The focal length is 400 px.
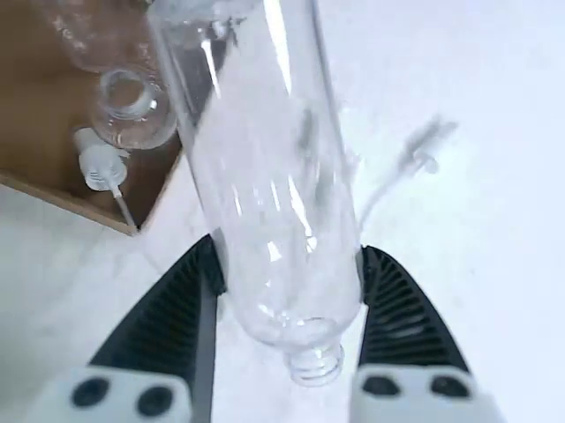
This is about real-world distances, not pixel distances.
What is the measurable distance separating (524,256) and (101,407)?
38.0 cm

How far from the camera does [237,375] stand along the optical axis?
291 mm

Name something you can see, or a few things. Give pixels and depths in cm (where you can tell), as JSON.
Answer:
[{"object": "box", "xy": [53, 189], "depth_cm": 26.6}, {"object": "clear bottle", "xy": [265, 159]}]

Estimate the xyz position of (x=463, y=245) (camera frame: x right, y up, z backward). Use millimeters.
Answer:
(151, -29, -346)

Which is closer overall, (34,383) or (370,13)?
(34,383)

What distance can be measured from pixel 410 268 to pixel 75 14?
1.033ft

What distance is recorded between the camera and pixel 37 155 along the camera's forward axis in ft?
0.878

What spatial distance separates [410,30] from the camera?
35.2 cm

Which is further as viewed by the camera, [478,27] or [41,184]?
[478,27]

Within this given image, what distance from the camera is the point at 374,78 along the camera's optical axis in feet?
1.116

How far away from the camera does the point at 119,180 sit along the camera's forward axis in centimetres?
26.4

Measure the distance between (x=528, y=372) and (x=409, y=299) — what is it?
1.068 feet

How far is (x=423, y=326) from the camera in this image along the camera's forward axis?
9.6 centimetres

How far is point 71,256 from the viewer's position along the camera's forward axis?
0.272m

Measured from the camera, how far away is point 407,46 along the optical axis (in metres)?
0.351

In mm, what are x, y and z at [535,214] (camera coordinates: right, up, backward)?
(225, -3, -367)

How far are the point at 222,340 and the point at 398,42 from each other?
28.8cm

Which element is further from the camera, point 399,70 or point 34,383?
point 399,70
